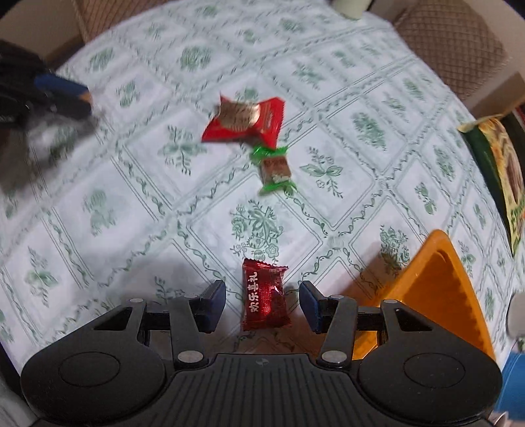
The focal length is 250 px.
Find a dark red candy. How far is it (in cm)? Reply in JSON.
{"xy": [264, 297], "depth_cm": 16.4}
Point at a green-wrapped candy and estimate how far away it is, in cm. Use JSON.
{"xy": [274, 169], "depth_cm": 18.8}
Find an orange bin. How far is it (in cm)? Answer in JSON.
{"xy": [436, 282], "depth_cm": 15.7}
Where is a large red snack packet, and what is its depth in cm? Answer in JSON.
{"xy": [244, 119], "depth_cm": 17.8}
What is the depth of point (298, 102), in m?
0.23
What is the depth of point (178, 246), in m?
0.17
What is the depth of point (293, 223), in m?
0.19
